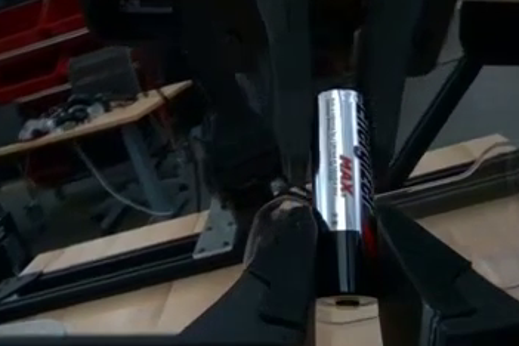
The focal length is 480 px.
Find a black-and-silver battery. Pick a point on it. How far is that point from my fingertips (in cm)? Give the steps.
Where the fingertips would meet: pixel (330, 232), depth: about 11.0 cm
Black-and-silver battery: pixel (343, 190), depth: about 10.5 cm
Ahead = object depth - fingertip depth = 10.5 - 11.0 = -0.5 cm
Right of the fingertips: about 0.3 cm
Down from the fingertips: about -1.0 cm
Distance = sqrt(ahead^2 + right^2 + down^2) = sqrt((-0.5)^2 + 0.3^2 + (-1.0)^2) = 1.2 cm
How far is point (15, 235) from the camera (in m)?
2.26
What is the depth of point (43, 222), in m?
3.36
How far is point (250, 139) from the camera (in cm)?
52.5
